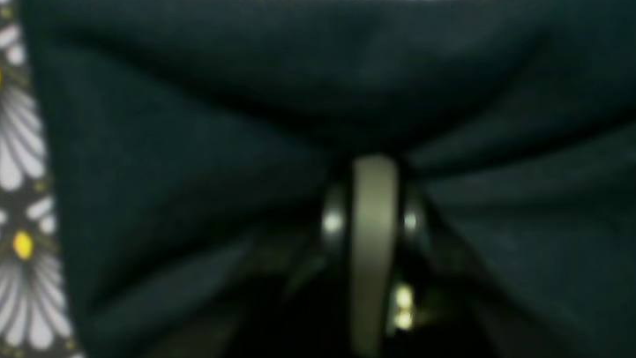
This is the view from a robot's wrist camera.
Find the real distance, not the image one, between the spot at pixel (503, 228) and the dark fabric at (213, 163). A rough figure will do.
About 68 mm.

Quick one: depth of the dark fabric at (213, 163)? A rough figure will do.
About 111 mm.

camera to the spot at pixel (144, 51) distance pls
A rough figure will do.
About 110 mm.

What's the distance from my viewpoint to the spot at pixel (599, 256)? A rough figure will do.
About 107 mm.

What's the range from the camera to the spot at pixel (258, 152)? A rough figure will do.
About 112 mm.

